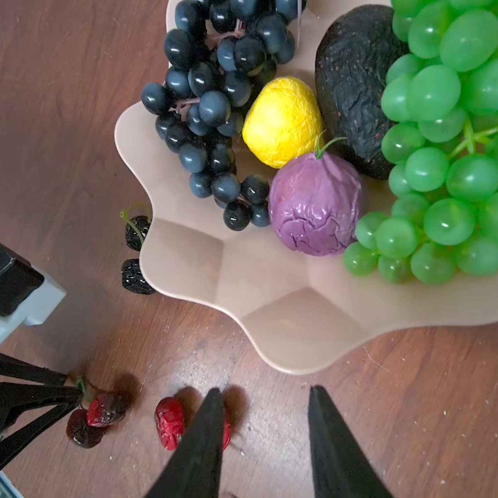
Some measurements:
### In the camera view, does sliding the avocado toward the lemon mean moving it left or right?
left

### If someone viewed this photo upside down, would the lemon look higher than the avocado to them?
yes

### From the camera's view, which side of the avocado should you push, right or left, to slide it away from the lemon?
left

